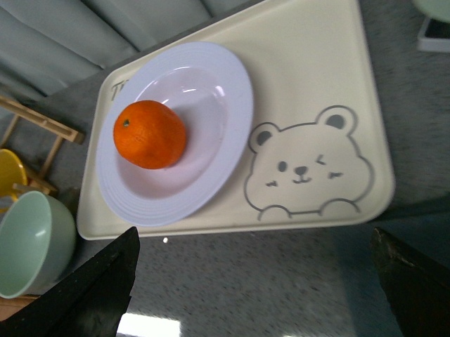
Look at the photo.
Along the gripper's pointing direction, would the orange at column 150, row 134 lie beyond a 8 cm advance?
yes
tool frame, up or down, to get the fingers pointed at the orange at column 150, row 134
down
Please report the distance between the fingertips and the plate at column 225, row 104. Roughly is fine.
22 cm
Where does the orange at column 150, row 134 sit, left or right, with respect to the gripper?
left
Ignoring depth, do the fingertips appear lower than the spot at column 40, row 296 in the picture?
no
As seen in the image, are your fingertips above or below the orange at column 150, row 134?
below
